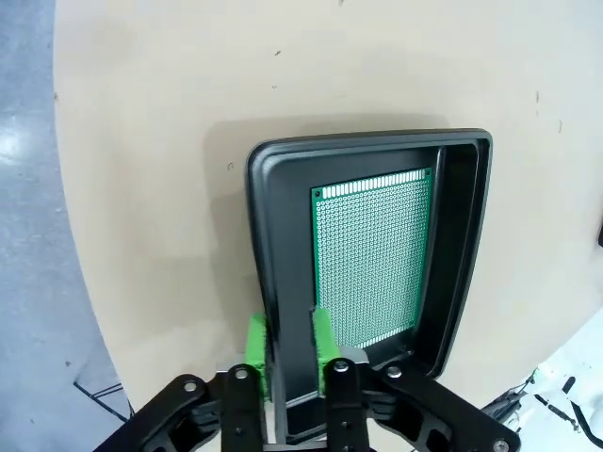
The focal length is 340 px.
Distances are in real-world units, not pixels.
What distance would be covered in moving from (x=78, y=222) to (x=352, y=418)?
0.425 ft

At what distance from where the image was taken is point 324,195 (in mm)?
163

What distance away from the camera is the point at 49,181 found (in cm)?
82.1

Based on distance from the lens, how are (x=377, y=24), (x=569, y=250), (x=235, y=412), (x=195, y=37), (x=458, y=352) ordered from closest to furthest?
(x=235, y=412) < (x=195, y=37) < (x=377, y=24) < (x=458, y=352) < (x=569, y=250)

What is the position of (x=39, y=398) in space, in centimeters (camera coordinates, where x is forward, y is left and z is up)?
(103.4, 114.9, -73.6)

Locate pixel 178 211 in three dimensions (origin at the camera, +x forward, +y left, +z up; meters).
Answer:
(0.142, 0.054, 0.008)

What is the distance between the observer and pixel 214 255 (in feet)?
0.513

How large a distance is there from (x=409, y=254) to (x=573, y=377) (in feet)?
3.083

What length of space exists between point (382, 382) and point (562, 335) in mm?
616

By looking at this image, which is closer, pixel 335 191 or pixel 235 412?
pixel 235 412

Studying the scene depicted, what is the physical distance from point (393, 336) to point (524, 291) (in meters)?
0.197

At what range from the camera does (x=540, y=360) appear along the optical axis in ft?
1.509

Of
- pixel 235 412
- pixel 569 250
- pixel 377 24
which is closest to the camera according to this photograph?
pixel 235 412

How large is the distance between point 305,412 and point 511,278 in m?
0.229

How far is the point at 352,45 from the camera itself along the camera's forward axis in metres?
0.144

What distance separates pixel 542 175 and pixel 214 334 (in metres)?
0.293

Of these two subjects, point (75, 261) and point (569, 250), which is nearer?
point (569, 250)

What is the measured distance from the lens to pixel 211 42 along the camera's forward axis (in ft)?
0.398

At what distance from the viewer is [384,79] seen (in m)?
0.157

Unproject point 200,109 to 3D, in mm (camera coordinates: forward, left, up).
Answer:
(130, 42, 50)

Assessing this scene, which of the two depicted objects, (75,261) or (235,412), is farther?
(75,261)

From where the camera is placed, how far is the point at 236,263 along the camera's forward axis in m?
0.162

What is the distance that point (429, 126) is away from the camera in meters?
0.179
